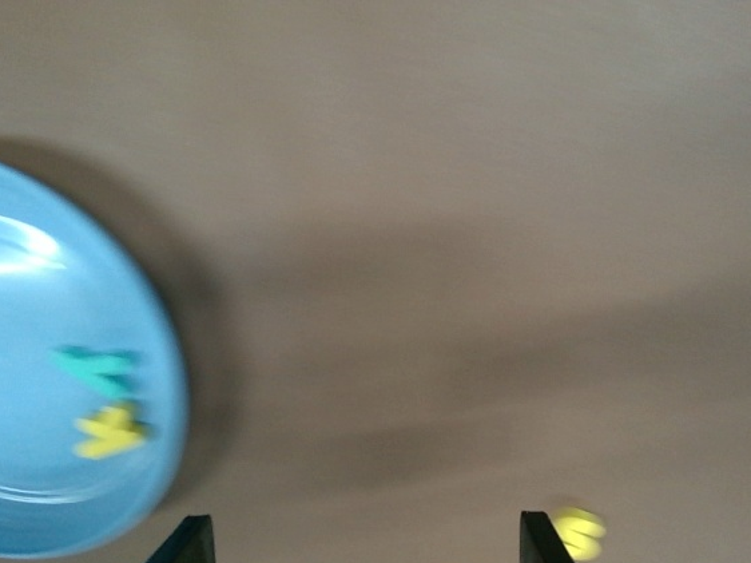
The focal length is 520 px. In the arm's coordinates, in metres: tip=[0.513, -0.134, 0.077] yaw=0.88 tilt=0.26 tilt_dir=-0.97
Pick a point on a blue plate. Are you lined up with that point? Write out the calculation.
Blue plate: at (79, 381)
Going straight down, the gripper lands at: (393, 397)
Gap right in the image: about -0.151 m
Gap up in the image: about 0.008 m
Image right, in the arm's axes = (cos(yaw), sin(yaw)) = (cos(0.88), sin(0.88)) = (0.637, 0.771)
Image up, in the arm's axes = (-sin(yaw), cos(yaw)) = (-0.771, 0.637)
Move = gap right * image right + gap up * image up = -0.151 * (0.637, 0.771) + 0.008 * (-0.771, 0.637) = (-0.102, -0.111) m
Target = tip + move = (0.513, -0.134) + (-0.102, -0.111) = (0.411, -0.245) m
Distance to move = sqrt((-0.102)^2 + (-0.111)^2) = 0.151 m
Lined up (within 0.02 m)? 0.151 >= 0.02, so no
